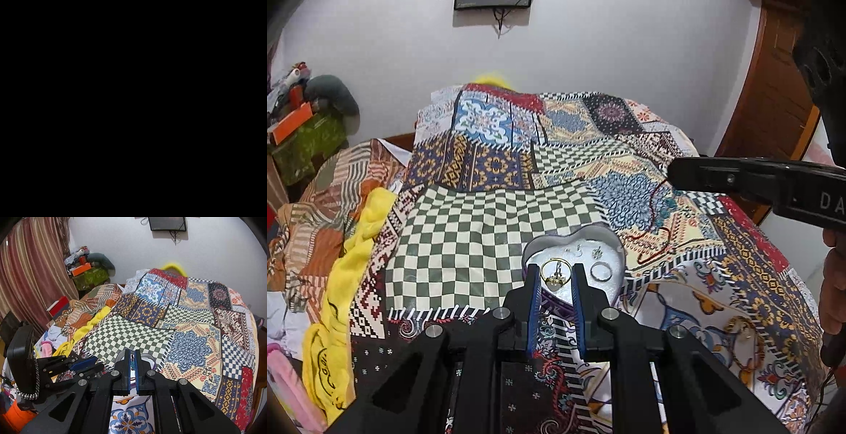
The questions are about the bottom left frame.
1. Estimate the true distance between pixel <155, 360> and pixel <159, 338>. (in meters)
It comes to 0.072 meters.
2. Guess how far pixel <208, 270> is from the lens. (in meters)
Somewhere near 0.789 meters.
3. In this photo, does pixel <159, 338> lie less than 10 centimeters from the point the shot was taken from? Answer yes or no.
No
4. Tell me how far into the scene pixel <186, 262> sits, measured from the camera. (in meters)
Roughly 0.892 meters from the viewpoint.
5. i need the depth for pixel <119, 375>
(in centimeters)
The camera is 7.4 centimeters from pixel <119, 375>.
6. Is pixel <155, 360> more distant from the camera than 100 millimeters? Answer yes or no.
Yes
